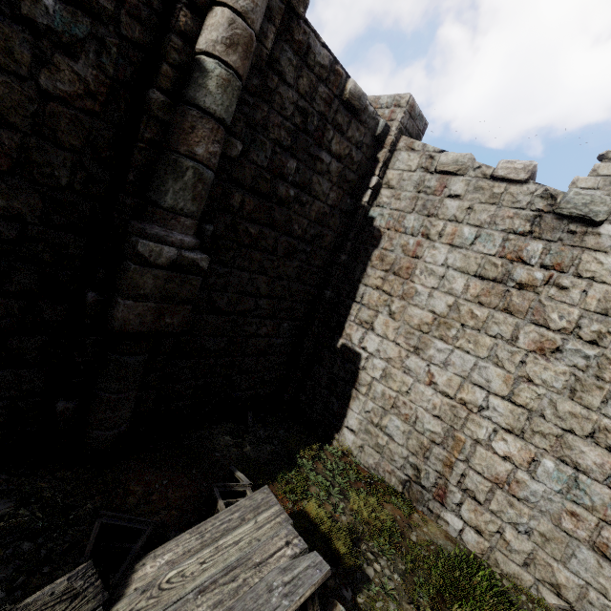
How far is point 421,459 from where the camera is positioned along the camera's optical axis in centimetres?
620

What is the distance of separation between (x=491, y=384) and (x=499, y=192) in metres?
3.68

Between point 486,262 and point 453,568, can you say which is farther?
point 486,262

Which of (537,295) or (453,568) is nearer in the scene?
(453,568)

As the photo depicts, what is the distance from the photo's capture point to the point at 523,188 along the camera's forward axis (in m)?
5.70

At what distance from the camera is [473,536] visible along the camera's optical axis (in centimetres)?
549

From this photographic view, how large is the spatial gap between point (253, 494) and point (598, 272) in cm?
624

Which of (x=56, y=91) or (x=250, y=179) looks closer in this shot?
(x=56, y=91)

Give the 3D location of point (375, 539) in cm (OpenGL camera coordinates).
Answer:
(113, -376, -491)

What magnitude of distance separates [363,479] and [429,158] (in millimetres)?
7161

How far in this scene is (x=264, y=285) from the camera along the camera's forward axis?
21.5ft

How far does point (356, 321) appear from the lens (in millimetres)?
7484

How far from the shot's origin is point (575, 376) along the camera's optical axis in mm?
4922

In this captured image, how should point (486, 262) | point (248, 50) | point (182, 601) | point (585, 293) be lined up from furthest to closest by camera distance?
1. point (486, 262)
2. point (585, 293)
3. point (248, 50)
4. point (182, 601)

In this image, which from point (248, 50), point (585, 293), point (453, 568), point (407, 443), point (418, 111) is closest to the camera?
point (248, 50)

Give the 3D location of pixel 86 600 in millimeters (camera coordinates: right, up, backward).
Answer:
(-1890, -2548, -2635)

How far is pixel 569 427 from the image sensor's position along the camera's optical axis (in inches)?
192

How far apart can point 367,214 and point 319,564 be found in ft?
22.6

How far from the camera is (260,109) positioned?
506cm

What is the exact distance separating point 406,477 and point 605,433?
341 cm

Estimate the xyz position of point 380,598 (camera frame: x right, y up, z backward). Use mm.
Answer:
(992, -3872, -4043)

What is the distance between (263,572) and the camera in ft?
9.77

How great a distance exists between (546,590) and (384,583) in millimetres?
2822
